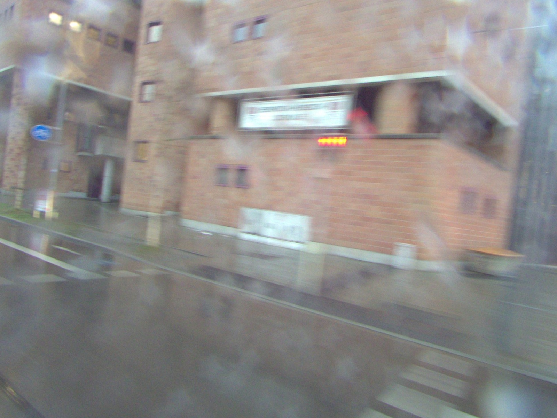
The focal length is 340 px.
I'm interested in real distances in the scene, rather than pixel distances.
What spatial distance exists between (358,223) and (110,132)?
26785 millimetres

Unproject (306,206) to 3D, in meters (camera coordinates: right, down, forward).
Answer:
(1.16, -0.08, 13.97)

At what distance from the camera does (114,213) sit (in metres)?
21.5

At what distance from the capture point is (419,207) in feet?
37.8

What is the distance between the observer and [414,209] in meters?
11.6

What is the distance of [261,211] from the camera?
14651 millimetres

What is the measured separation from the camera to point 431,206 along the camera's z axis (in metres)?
11.3

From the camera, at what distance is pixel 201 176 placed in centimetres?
1739

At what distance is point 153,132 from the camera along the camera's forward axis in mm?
20174

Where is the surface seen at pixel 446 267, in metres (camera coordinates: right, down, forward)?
(6.16, 2.05, 12.23)

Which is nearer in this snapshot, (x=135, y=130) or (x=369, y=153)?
(x=369, y=153)

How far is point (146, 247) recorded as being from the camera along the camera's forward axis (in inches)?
395

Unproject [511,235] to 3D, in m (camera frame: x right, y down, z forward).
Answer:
(11.78, 1.31, 16.77)

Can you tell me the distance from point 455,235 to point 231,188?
9802mm

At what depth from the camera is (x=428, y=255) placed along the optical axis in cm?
1129

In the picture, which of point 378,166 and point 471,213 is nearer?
point 378,166

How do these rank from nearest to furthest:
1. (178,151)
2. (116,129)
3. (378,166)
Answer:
(378,166), (178,151), (116,129)

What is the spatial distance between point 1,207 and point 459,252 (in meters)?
21.8

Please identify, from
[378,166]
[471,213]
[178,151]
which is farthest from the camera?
[178,151]

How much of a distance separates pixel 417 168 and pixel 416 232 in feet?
6.99

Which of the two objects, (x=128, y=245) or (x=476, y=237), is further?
(x=476, y=237)

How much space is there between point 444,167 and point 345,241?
169 inches

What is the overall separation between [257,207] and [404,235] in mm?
6481
